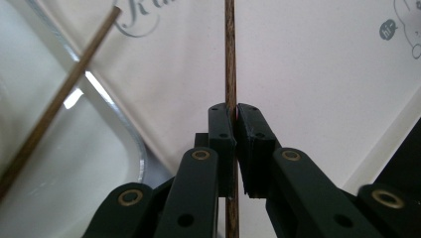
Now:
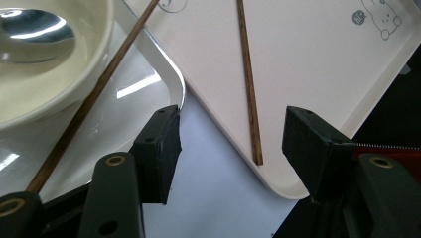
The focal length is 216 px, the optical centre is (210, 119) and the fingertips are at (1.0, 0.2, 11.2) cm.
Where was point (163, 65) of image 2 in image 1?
[117, 123]
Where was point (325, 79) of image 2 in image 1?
[335, 118]
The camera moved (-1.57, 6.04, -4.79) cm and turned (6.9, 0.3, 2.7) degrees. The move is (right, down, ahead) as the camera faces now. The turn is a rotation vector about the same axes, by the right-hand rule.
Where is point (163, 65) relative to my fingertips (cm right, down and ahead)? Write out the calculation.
In image 1: (117, 123)
Lens distortion: small
With the camera's turn undone = (117, 123) rotated by (-6.9, -0.3, -2.7) degrees = (116, 154)
Shift in y = 154 - 65 = 89 px
Pixels from centre = 154 - 119 = 35 px
Depth = (focal length × move down - pixels from centre × move ahead) / shift = (216 × 6.04 - 35 × (-4.79)) / 89 = (1304.64 - (-167.65)) / 89 = 1472.29 / 89 = 16.5 cm
Right of the camera = (x - centre x) × depth / focal length = (163 - 210) × 16.5 / 216 = -3.6 cm
Down from the camera = (y - centre y) × depth / focal length = (65 - 119) × 16.5 / 216 = -4.1 cm
From the fingertips = (right, down, depth) - fingertips = (-3.6, -4.1, 16.5) - (1.0, 0.2, 11.2) = (-4.6, -4.3, 5.3) cm
Is that point where the fingertips would close? no
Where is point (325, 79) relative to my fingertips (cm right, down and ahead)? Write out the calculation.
In image 1: (335, 118)
Lens distortion: small
With the camera's turn undone = (335, 118) rotated by (-6.9, -0.3, -2.7) degrees = (335, 138)
Shift in y = 138 - 79 = 59 px
Pixels from centre = 138 - 119 = 19 px
Depth = (focal length × move down - pixels from centre × move ahead) / shift = (216 × 6.04 - 19 × (-4.79)) / 59 = (1304.64 - (-91.01)) / 59 = 1395.65 / 59 = 23.7 cm
Right of the camera = (x - centre x) × depth / focal length = (325 - 210) × 23.7 / 216 = 12.6 cm
Down from the camera = (y - centre y) × depth / focal length = (79 - 119) × 23.7 / 216 = -4.4 cm
From the fingertips = (right, down, depth) - fingertips = (12.6, -4.4, 23.7) - (1.0, 0.2, 11.2) = (11.6, -4.6, 12.5) cm
Is that point where the fingertips would close? no
